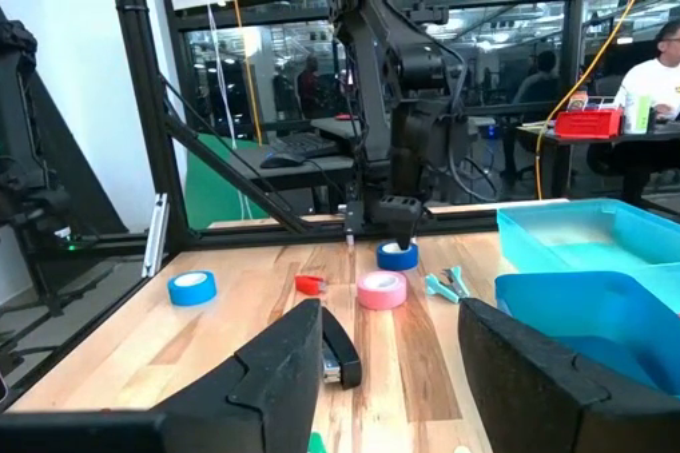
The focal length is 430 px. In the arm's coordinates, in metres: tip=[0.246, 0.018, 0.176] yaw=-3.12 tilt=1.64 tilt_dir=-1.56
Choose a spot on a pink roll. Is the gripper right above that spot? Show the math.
Pink roll: pixel (381, 286)
Where the gripper would land: below the picture
Error right in the picture ≈ 0.006 m
Error up in the picture ≈ 0.408 m
Picture right, in the arm's axes = (cos(yaw), sin(yaw)) = (cos(-3.12), sin(-3.12)) = (-1.000, -0.022)
Picture up, in the arm's axes = (-sin(yaw), cos(yaw)) = (0.022, -1.000)
Move = error right × picture right + error up × picture up = 0.006 × (-1.000, -0.022) + 0.408 × (0.022, -1.000) = (0.003, -0.408) m
New position = tip + move = (0.246, 0.018) + (0.003, -0.408) = (0.249, -0.390) m
Length of the move = √(0.003² + (-0.408)²) = 0.408 m
Lined up (within 0.02 m)? 0.408 ≥ 0.02, so no
